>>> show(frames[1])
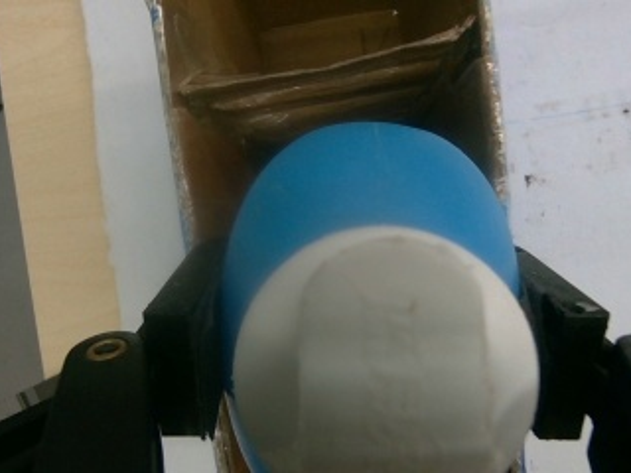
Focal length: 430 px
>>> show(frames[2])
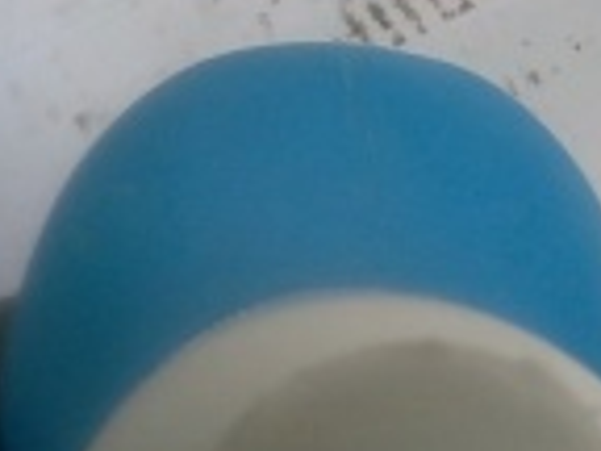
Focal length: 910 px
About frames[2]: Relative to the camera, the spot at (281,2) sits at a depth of 40.3 centimetres.
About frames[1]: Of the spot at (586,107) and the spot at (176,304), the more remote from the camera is the spot at (586,107).
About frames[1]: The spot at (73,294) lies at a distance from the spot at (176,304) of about 32.0 centimetres.
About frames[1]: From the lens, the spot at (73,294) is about 34.3 centimetres away.
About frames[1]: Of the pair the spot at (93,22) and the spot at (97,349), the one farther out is the spot at (93,22).
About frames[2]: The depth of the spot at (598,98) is 41.2 centimetres.
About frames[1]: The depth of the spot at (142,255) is 32.2 centimetres.
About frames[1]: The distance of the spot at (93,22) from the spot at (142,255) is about 18.2 centimetres.
